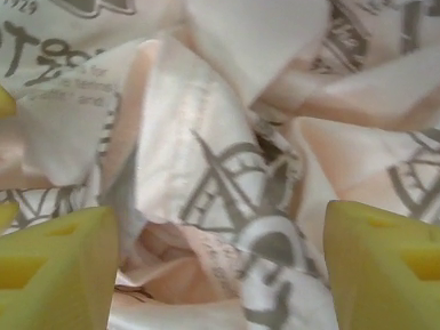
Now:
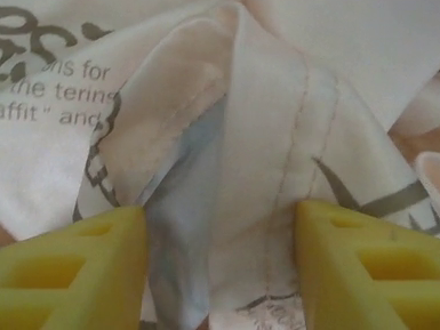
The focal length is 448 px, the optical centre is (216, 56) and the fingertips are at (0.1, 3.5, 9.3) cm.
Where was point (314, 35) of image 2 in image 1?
[220, 48]
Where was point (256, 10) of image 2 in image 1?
[189, 36]
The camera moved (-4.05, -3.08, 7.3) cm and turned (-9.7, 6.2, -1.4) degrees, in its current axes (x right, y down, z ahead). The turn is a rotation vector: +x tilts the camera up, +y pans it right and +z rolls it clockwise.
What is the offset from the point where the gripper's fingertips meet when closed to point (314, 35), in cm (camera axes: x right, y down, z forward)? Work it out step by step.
Match in image 1: (220, 48)
Lens distortion: small
With the camera's turn undone = (220, 48) rotated by (9.7, -6.2, 1.4) degrees = (172, -30)
Shift in x = 172 - 314 = -142 px
Pixels from centre = 172 - 216 = -44 px
Depth = (focal length * move right - pixels from centre * move ahead) / shift = (448 * (-4.05) - (-44) * 7.3) / (-142) = (-1814.4 - (-321.2)) / (-142) = -1493.2 / (-142) = 10.5 cm
Right of the camera = (x - centre x) * depth / focal length = (314 - 216) * 10.5 / 448 = 2.3 cm
Down from the camera = (y - centre y) * depth / focal length = (35 - 56) * 10.5 / 448 = -0.5 cm
From the fingertips = (right, down, depth) - fingertips = (2.3, -0.5, 10.5) - (0.1, 3.5, 9.3) = (2.2, -4.0, 1.2) cm
Between the fingers? no
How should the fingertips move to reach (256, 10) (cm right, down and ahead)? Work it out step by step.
Match in image 1: (189, 36)
Lens distortion: small
With the camera's turn undone = (189, 36) rotated by (9.7, -6.2, 1.4) degrees = (140, -43)
Shift in x = 140 - 256 = -116 px
Pixels from centre = 140 - 216 = -76 px
Depth = (focal length * move right - pixels from centre * move ahead) / shift = (448 * (-4.05) - (-76) * 7.3) / (-116) = (-1814.4 - (-554.8)) / (-116) = -1259.6 / (-116) = 10.9 cm
Right of the camera = (x - centre x) * depth / focal length = (256 - 216) * 10.9 / 448 = 1.0 cm
Down from the camera = (y - centre y) * depth / focal length = (10 - 56) * 10.9 / 448 = -1.1 cm
From the fingertips = (right, down, depth) - fingertips = (1.0, -1.1, 10.9) - (0.1, 3.5, 9.3) = (0.9, -4.6, 1.6) cm
Between the fingers? no
